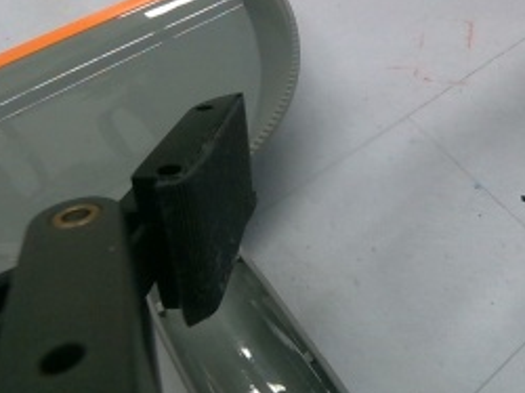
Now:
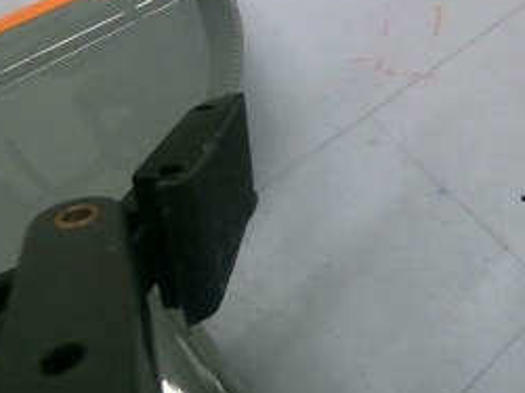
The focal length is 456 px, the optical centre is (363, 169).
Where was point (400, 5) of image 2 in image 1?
[434, 19]
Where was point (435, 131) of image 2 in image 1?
[470, 132]
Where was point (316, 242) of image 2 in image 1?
[361, 229]
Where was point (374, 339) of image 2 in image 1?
[417, 316]
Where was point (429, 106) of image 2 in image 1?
[463, 110]
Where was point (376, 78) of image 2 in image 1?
[414, 84]
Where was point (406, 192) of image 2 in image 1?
[443, 186]
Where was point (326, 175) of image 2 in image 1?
[369, 169]
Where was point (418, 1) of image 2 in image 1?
[452, 16]
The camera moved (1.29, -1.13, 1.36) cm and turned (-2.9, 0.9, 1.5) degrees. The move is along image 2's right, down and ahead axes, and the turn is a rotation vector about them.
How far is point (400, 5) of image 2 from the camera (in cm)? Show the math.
Same point in image 1: (434, 19)
Lens distortion: small
With the camera's turn undone = (434, 19) rotated by (2.9, -0.9, -1.5) degrees = (424, -8)
Parallax in x = 424 - 400 = 24 px
Pixels from centre = 424 - 363 = 61 px
Depth = (focal length * move right - pixels from centre * move ahead) / parallax = (456 * 1.29 - 61 * 1.36) / 24 = (588.24 - 82.96) / 24 = 505.28 / 24 = 21.1 cm
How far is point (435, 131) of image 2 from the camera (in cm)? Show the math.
Same point in image 1: (470, 132)
Lens distortion: small
With the camera's turn undone = (470, 132) rotated by (2.9, -0.9, -1.5) degrees = (462, 106)
Parallax in x = 462 - 435 = 27 px
Pixels from centre = 462 - 363 = 99 px
Depth = (focal length * move right - pixels from centre * move ahead) / parallax = (456 * 1.29 - 99 * 1.36) / 27 = (588.24 - 134.64) / 27 = 453.6 / 27 = 16.8 cm
